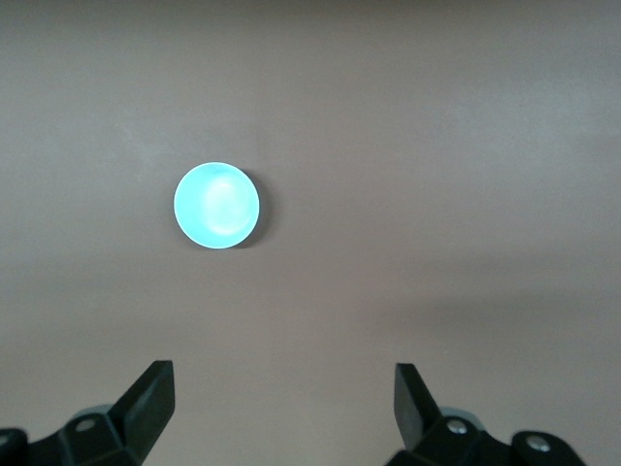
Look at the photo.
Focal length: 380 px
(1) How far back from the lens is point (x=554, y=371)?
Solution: Approx. 0.583 metres.
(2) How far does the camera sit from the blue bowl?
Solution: Approx. 0.559 metres.
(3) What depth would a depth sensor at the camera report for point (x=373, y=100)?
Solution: Approx. 0.538 metres.
